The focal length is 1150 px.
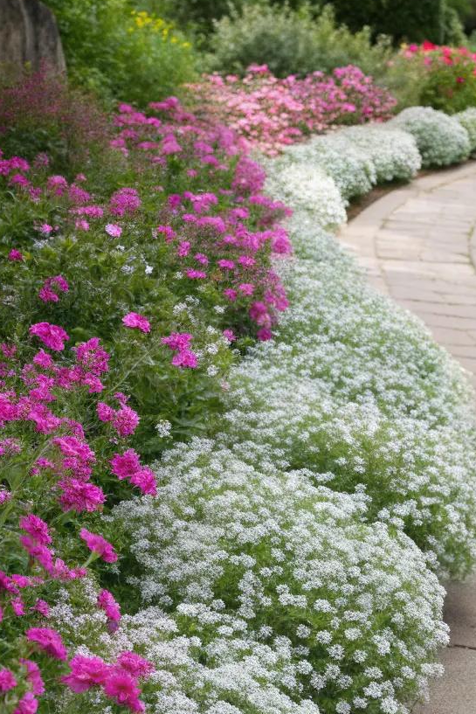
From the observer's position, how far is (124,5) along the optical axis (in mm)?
10144

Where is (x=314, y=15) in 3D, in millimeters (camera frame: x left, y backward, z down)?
(-1143, -17267, -5028)

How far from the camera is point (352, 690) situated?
254cm

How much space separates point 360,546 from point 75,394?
81 cm

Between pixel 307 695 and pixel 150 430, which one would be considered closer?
pixel 307 695

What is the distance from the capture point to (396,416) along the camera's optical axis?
414cm

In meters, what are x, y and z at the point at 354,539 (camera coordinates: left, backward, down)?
(-0.30, -2.93, 0.47)

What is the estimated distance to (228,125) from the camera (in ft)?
32.1

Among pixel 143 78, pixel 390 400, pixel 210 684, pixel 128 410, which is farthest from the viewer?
pixel 143 78

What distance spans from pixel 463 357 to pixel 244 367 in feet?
7.23

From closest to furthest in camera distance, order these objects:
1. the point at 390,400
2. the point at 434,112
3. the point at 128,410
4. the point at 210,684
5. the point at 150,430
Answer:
the point at 210,684
the point at 128,410
the point at 150,430
the point at 390,400
the point at 434,112

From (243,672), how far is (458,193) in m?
9.33

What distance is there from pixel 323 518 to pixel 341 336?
72.3 inches

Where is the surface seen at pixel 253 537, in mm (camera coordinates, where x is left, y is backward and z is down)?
(-38, -2802, 442)

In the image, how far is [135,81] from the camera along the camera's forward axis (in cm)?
858

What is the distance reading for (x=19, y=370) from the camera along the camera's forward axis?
3147 millimetres

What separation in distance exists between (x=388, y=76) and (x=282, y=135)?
13.3 feet

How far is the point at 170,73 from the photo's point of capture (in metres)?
9.01

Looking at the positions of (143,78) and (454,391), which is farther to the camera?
(143,78)

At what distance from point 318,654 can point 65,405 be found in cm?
87

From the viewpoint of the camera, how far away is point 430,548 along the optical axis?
11.1ft

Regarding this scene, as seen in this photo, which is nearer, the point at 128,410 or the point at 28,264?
the point at 128,410

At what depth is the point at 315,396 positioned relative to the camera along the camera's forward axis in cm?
386
